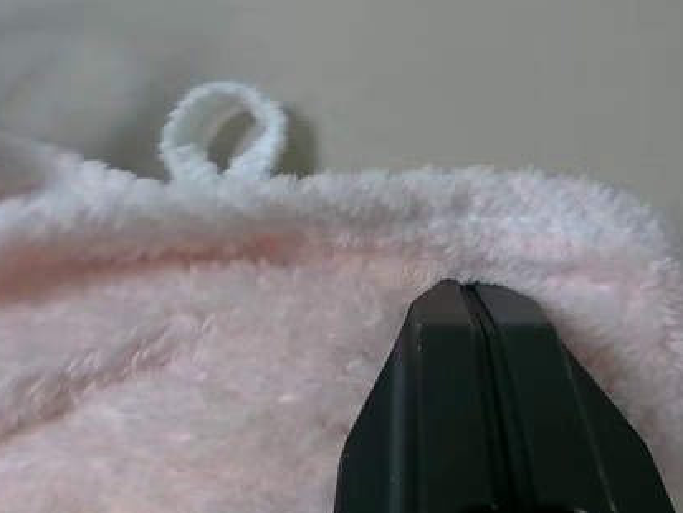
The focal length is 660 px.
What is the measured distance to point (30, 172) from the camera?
0.434 feet

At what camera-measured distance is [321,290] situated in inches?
3.96

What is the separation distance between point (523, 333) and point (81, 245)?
0.222 ft

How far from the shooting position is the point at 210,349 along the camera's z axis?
9.6 centimetres

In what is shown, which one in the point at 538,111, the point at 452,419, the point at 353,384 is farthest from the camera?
the point at 538,111

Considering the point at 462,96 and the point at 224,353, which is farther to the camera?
the point at 462,96

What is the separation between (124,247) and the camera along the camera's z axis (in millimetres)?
104

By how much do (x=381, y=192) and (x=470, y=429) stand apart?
4.8 cm

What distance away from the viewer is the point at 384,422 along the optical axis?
67 millimetres

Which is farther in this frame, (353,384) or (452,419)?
(353,384)

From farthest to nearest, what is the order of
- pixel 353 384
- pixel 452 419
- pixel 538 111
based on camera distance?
pixel 538 111
pixel 353 384
pixel 452 419

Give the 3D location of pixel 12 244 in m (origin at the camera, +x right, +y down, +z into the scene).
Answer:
(-0.050, -0.002, 0.103)

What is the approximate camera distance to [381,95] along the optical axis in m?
0.154

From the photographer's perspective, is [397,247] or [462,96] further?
[462,96]

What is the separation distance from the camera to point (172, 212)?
102 millimetres

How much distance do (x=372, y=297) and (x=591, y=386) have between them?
3.7 centimetres

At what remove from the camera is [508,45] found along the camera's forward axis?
0.152 meters

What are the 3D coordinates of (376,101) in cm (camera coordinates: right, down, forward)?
(0.8, -3.7, 15.3)

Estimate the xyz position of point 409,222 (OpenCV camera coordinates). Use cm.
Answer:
(1.1, -0.5, 10.2)

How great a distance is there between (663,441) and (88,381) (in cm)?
8.0

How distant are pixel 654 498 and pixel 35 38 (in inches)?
9.31

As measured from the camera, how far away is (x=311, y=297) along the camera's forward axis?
0.100 m
